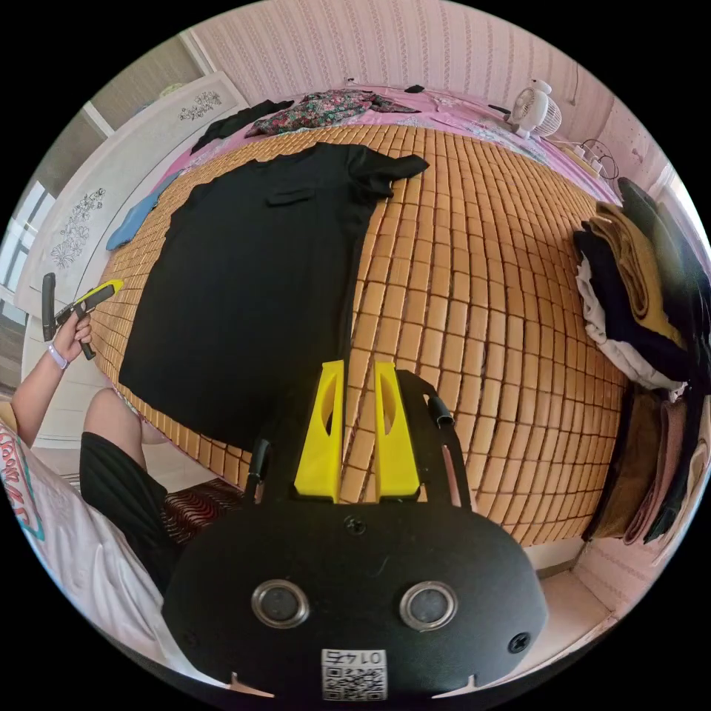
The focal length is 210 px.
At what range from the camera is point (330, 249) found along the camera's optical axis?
252mm

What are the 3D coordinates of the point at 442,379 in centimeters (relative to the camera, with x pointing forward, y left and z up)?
(20.3, -9.0, -1.8)

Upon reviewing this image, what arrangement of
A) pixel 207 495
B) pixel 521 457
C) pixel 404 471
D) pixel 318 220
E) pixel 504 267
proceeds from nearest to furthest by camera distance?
pixel 404 471, pixel 521 457, pixel 504 267, pixel 318 220, pixel 207 495

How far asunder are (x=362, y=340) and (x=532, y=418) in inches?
8.51

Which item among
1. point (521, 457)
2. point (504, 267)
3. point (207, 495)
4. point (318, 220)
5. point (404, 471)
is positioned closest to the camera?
point (404, 471)

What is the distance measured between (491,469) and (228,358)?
33.5 centimetres

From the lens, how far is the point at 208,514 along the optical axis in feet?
1.051

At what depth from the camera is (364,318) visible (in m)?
0.225

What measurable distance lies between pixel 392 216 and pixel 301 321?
7.87 inches

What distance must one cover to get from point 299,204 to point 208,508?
2.160 feet

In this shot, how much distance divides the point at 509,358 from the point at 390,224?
23.0 centimetres

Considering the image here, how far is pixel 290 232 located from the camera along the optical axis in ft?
0.879

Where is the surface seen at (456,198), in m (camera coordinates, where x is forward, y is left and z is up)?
(0.249, -0.163, 0.263)

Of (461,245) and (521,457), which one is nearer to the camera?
(521,457)

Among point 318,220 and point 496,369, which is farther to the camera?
point 318,220

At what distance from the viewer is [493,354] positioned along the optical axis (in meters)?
0.199

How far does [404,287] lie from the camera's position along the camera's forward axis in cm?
22.5

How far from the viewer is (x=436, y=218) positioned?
245mm

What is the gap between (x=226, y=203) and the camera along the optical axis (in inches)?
12.14

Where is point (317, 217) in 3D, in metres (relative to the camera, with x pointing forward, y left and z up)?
(0.269, 0.058, 0.220)

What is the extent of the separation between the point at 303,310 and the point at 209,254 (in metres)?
0.234

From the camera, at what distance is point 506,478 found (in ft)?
0.564
